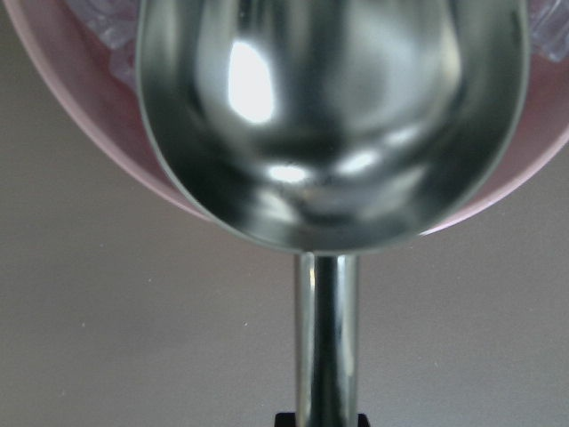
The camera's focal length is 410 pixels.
Compare pixel <462, 162> with pixel <61, 240>: which one is closer to the camera? Answer: pixel <462, 162>
Compare pixel <212, 353> with pixel <398, 113>: which one is closer to the camera? Answer: pixel <398, 113>
Compare pixel <243, 212> with pixel <482, 197>: which one is closer to the camera? Answer: pixel <243, 212>
Is it more than 60 mm from the camera to pixel <178, 157>? Return a boolean. Answer: true
dist pixel <243, 212> to pixel <462, 162>, in mm? Digits only. Answer: 62
